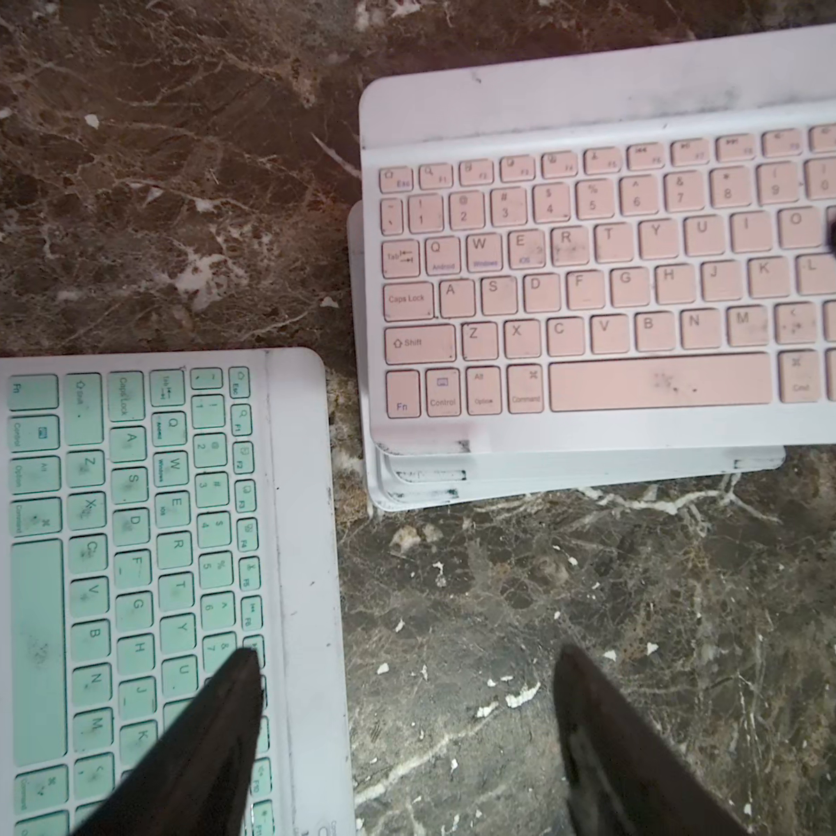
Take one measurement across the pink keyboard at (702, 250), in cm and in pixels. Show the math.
Actual size: about 9.5 cm
Edge pixels: (699, 136), (708, 405)
Size in the image = sqrt((708 - 699)^2 + (405 - 136)^2) = 269 px
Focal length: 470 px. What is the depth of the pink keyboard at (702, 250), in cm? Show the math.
Distance = focal length * actual size / size in the image = 470 * 9.5 / 269 = 16.6 cm
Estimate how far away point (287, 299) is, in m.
0.240
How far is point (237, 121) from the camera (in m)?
0.243
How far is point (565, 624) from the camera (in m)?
0.262
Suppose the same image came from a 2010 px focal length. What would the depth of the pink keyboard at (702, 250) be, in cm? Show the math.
Distance = focal length * actual size / size in the image = 2010 * 9.5 / 269 = 71.0 cm
